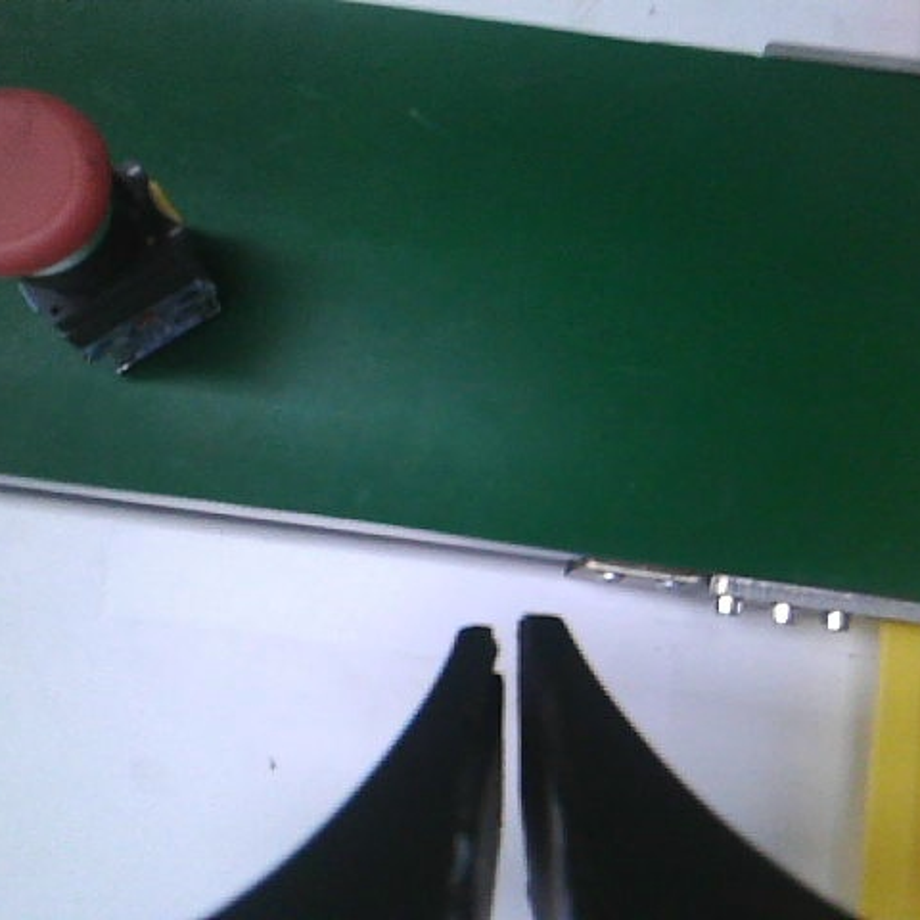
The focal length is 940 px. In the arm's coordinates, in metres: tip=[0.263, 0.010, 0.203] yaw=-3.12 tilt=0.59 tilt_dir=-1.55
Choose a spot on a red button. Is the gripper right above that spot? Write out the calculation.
Red button: at (6, 173)
Where the gripper would land: (527, 676)
Offset right in the picture ≈ -0.097 m
Offset up in the picture ≈ 0.096 m
Picture right, in the arm's axes = (cos(yaw), sin(yaw)) = (cos(-3.12), sin(-3.12)) = (-1.000, -0.022)
Picture up, in the arm's axes = (-sin(yaw), cos(yaw)) = (0.022, -1.000)
Move = offset right · picture right + offset up · picture up = -0.097 · (-1.000, -0.022) + 0.096 · (0.022, -1.000) = (0.099, -0.094) m
New position = tip + move = (0.263, 0.010) + (0.099, -0.094) = (0.362, -0.084) m
Length of the move = √(0.099² + (-0.094)²) = 0.137 m
Lined up (within 0.02 m)? 0.137 ≥ 0.02, so no
